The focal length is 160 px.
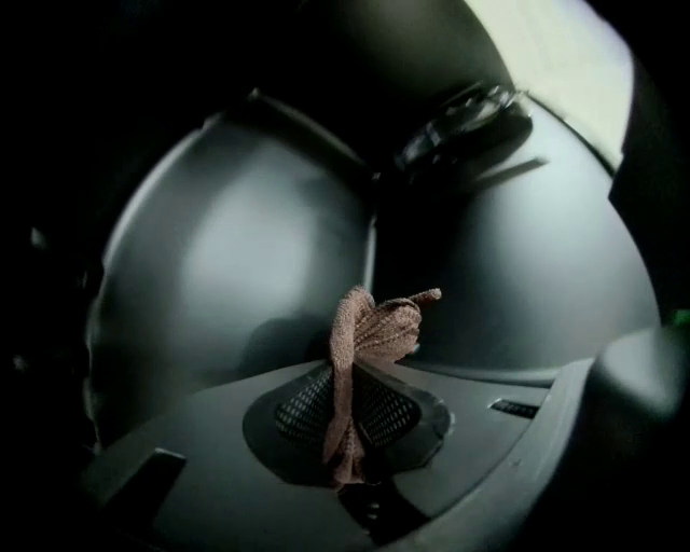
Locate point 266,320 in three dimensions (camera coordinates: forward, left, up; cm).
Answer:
(14.9, 7.8, -4.7)

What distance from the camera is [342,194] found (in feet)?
0.794

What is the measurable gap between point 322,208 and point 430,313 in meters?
0.189

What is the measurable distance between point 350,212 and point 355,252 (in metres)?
0.066

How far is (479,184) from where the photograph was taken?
0.473ft

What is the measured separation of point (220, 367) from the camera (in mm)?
113

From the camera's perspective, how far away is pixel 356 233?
24.5 cm

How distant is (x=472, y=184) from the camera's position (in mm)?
151

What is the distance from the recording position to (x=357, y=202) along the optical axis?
25.9 cm

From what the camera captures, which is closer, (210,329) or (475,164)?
(210,329)

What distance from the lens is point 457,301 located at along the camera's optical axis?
0.477 ft

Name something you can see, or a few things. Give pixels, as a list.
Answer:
- brown knitted cloth (371, 323)
- dark fixture (465, 118)

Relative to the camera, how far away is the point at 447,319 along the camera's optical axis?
0.485ft

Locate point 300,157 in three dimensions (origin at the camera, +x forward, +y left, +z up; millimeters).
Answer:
(203, 66, 168)

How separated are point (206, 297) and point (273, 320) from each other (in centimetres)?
6.7

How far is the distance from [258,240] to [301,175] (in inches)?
4.55

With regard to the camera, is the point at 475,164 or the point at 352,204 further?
the point at 352,204

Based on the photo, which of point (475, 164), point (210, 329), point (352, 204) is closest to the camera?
point (210, 329)
